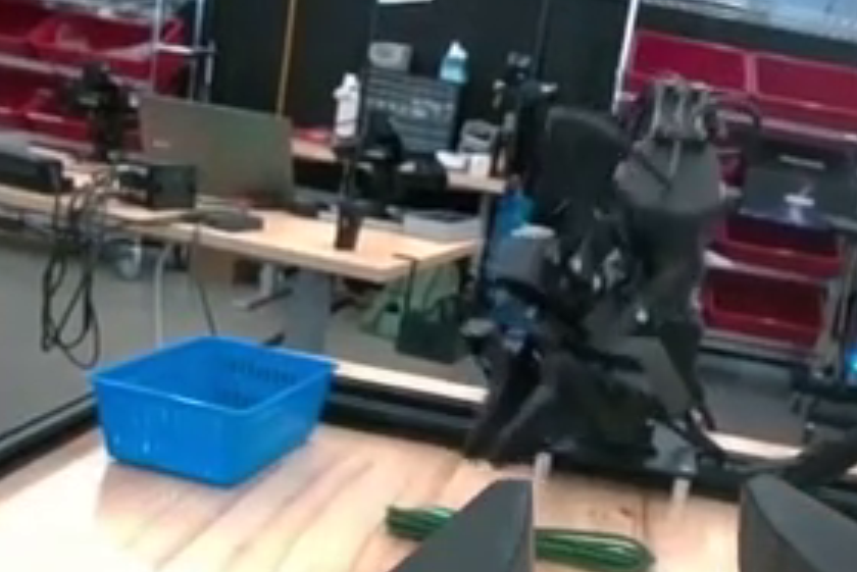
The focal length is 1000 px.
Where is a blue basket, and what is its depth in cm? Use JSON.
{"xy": [209, 408], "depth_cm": 60.5}
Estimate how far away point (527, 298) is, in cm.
61.6
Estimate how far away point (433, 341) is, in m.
3.027
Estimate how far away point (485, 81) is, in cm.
471.0
